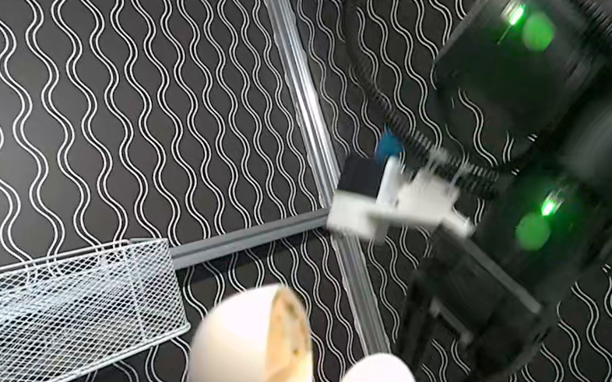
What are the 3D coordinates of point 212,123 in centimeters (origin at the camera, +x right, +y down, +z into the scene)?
(-15.1, -10.9, 92.4)

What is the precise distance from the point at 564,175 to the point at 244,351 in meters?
0.215

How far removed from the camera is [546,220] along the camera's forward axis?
0.775ft

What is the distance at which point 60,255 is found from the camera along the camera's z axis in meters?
0.706

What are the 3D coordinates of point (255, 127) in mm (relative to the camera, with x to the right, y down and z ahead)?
(-86, -111, 986)

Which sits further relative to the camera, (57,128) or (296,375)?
(57,128)

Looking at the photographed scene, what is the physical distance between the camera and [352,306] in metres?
1.033

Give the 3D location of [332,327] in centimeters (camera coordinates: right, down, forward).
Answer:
(5.5, 23.7, 98.3)

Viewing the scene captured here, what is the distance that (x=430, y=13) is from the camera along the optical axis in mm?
859

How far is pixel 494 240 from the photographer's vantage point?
0.248 meters

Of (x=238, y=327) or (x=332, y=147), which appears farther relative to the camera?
(x=332, y=147)

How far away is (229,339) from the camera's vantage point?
0.073 meters

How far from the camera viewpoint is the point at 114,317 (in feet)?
1.886

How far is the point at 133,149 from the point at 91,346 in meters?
0.332

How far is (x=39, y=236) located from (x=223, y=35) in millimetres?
468

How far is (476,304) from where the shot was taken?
0.234m

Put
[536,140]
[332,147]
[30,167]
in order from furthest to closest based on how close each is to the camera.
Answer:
[332,147]
[30,167]
[536,140]

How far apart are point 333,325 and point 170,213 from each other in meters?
0.363

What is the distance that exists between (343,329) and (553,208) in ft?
2.630

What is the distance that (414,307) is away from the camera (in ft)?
0.875

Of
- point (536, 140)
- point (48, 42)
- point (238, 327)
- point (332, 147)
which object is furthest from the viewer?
point (332, 147)

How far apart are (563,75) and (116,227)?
26.01 inches
